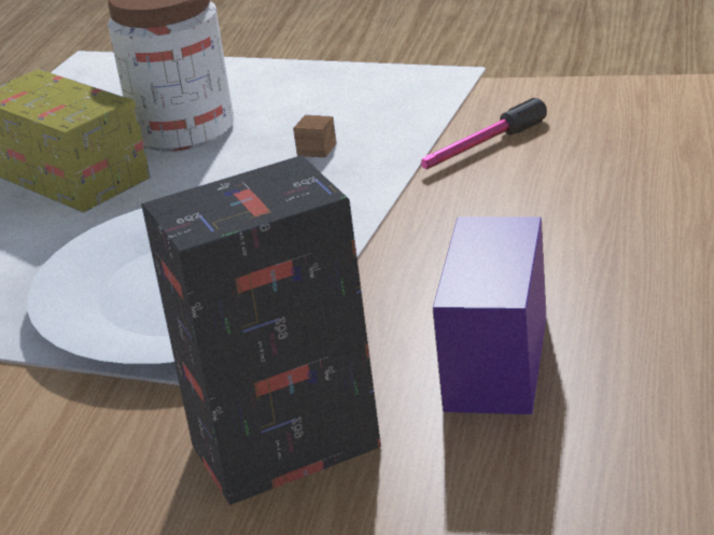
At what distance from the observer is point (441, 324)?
2.549 ft

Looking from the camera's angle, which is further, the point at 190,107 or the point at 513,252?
the point at 190,107

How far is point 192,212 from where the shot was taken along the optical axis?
28.02 inches

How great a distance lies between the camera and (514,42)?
2.875 meters

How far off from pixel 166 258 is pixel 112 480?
151 mm

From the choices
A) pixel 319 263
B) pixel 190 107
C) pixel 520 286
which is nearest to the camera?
pixel 319 263

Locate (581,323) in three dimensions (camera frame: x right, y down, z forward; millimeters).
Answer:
(138, 34, 871)

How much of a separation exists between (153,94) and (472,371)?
43.9 centimetres

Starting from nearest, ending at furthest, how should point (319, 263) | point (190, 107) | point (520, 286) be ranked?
1. point (319, 263)
2. point (520, 286)
3. point (190, 107)

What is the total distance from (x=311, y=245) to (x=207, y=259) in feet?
0.181

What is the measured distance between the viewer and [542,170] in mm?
1050

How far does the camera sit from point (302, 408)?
0.751 m

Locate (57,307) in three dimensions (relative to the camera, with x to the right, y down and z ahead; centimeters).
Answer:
(-19.6, 2.6, 92.9)

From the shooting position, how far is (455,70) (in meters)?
1.222

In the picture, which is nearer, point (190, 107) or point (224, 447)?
point (224, 447)

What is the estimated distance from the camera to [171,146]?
1135 mm

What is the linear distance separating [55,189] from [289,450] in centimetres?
40.6

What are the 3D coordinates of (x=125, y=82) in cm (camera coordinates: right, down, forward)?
(-18.4, -14.7, 112.4)

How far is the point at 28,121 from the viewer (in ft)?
3.481

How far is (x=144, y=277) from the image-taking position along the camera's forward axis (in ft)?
3.169

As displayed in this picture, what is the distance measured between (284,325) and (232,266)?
48 millimetres

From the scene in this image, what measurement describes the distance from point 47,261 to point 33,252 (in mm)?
49
